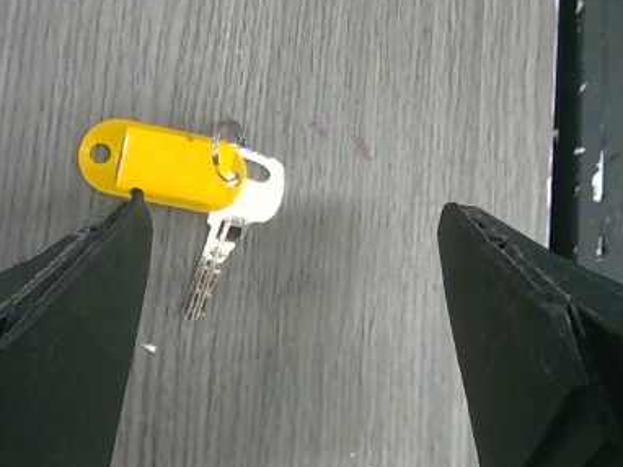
After turning this image 90 degrees to the right, is the yellow key at pixel (165, 162) in the top or bottom half? -> top
To push the yellow key at pixel (165, 162) off the nearer of the photo's left and right edges, which side of it do I poke, right or left? -> right
